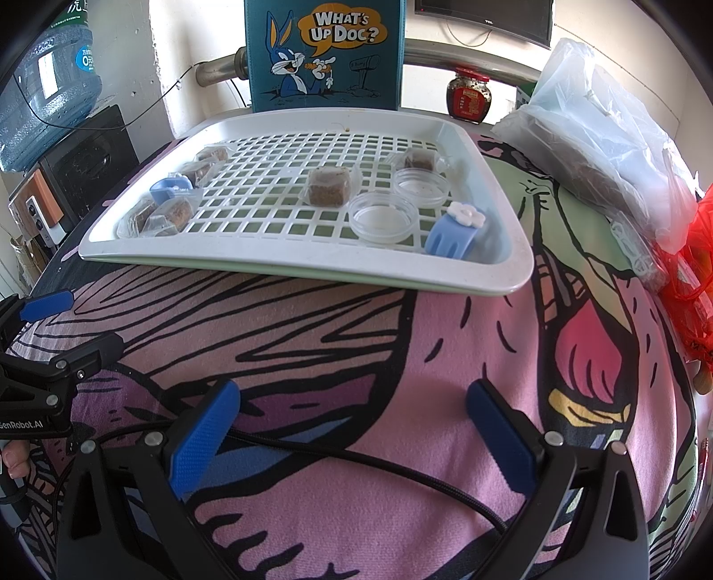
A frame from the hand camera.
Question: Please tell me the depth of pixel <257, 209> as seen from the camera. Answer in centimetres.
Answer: 17.5 centimetres

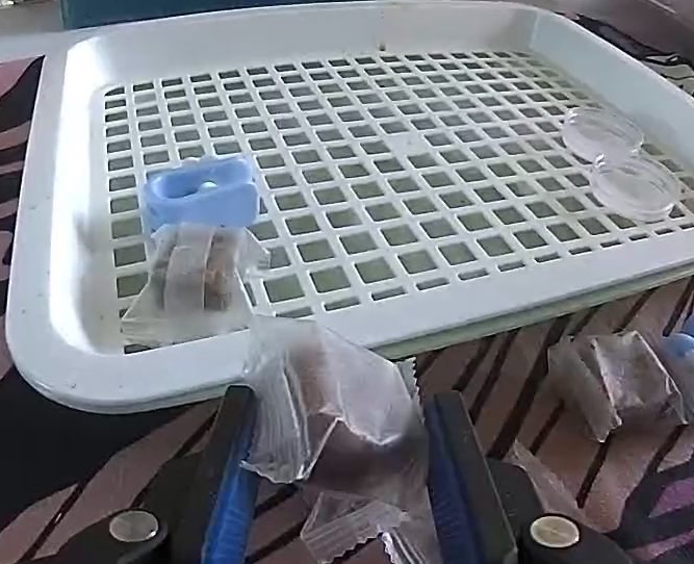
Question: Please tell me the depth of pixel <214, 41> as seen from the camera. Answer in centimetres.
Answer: 33.1 centimetres

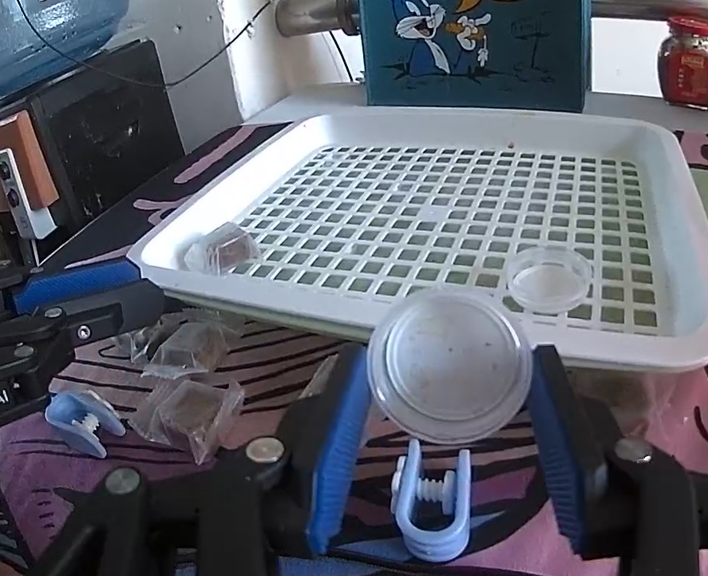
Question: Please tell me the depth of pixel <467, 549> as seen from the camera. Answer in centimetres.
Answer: 14.7 centimetres

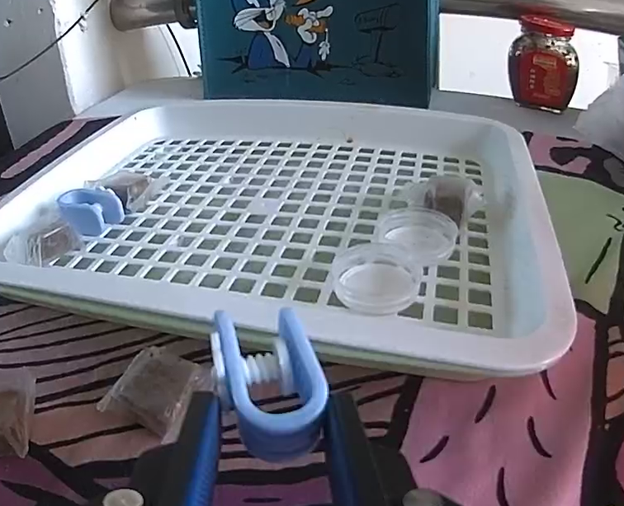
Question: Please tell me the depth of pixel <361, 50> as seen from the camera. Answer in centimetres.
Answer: 49.6 centimetres

